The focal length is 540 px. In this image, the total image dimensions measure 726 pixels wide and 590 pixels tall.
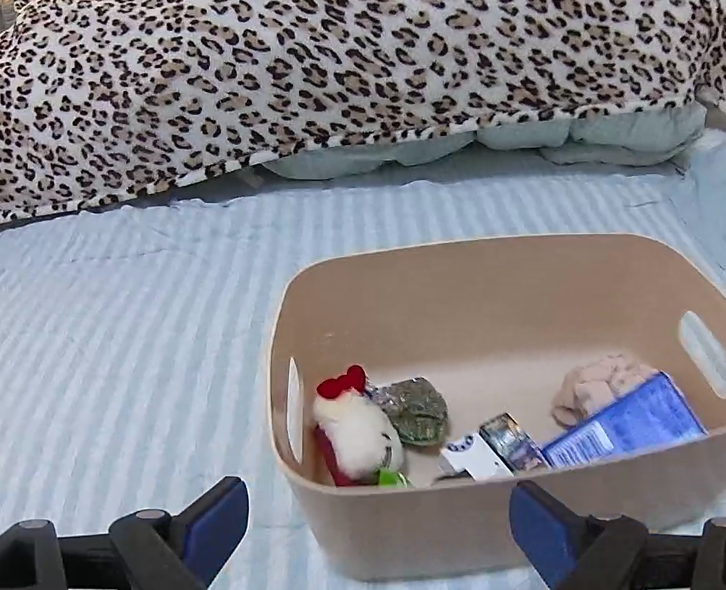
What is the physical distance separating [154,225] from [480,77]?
455 mm

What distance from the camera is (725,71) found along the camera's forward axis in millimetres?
666

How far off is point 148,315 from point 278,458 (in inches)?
12.95

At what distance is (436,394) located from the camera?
390 millimetres

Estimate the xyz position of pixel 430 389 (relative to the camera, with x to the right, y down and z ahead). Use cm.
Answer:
(5.0, 6.9, 39.4)

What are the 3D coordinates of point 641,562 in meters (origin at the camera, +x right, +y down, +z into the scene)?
(0.050, 0.047, 0.079)

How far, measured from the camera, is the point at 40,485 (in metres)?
0.349

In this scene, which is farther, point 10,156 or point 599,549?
point 10,156

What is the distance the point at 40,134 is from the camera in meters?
0.647

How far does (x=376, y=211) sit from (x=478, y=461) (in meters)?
0.392

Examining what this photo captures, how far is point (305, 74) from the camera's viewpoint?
629mm

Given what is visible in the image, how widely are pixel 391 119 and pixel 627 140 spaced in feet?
1.187

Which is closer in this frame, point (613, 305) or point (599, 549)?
point (599, 549)

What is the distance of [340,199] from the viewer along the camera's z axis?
692mm

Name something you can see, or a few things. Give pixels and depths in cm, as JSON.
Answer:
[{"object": "pink cloth", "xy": [597, 384], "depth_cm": 34.9}, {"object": "green crumpled wrapper", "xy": [417, 410], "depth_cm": 38.0}, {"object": "blue box", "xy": [632, 426], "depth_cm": 28.9}, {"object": "beige basket", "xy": [525, 276], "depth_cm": 40.6}, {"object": "small carton", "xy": [478, 454], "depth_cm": 35.2}, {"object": "red bow", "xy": [354, 378], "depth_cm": 37.8}]

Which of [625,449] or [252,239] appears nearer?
[625,449]

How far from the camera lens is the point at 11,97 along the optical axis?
63.5cm

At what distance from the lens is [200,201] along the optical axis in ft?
2.294
